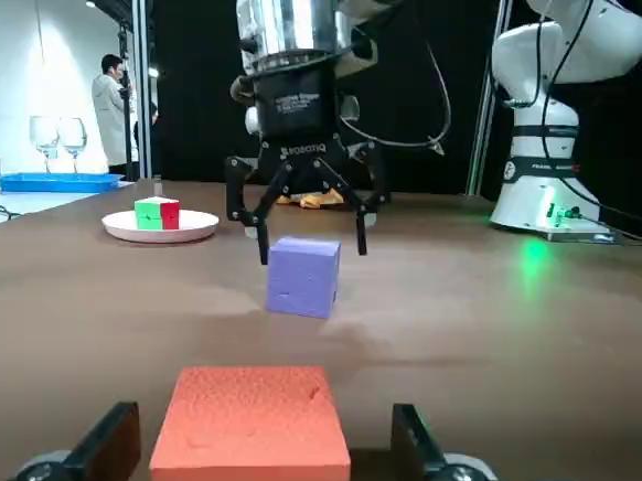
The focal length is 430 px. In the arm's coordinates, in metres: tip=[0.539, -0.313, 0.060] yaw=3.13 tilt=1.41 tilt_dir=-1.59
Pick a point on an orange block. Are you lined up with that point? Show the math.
Orange block: at (250, 442)
Going straight down, the gripper lands at: (268, 409)
Offset right in the image: about -0.005 m
Offset up in the image: about -0.020 m
Image right, in the arm's axes = (cos(yaw), sin(yaw)) = (cos(3.13), sin(3.13)) = (-1.000, 0.012)
Image up, in the arm's axes = (-sin(yaw), cos(yaw)) = (-0.012, -1.000)
Move = offset right * image right + offset up * image up = -0.005 * (-1.000, 0.012) + (-0.020) * (-0.012, -1.000) = (0.005, 0.020) m
Target = tip + move = (0.539, -0.313) + (0.005, 0.020) = (0.544, -0.293) m
Distance to move = sqrt(0.005^2 + 0.020^2) = 0.021 m
Lined up (within 0.02 m)? 0.021 >= 0.02, so no
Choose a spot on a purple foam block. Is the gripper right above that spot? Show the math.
Purple foam block: at (302, 277)
Going straight down, the gripper lands at: (268, 409)
Offset right in the image: about 0.016 m
Offset up in the image: about 0.237 m
Image right, in the arm's axes = (cos(yaw), sin(yaw)) = (cos(3.13), sin(3.13)) = (-1.000, 0.012)
Image up, in the arm's axes = (-sin(yaw), cos(yaw)) = (-0.012, -1.000)
Move = offset right * image right + offset up * image up = 0.016 * (-1.000, 0.012) + 0.237 * (-0.012, -1.000) = (-0.019, -0.237) m
Target = tip + move = (0.539, -0.313) + (-0.019, -0.237) = (0.520, -0.550) m
Distance to move = sqrt((-0.019)^2 + (-0.237)^2) = 0.238 m
Lined up (within 0.02 m)? 0.238 >= 0.02, so no
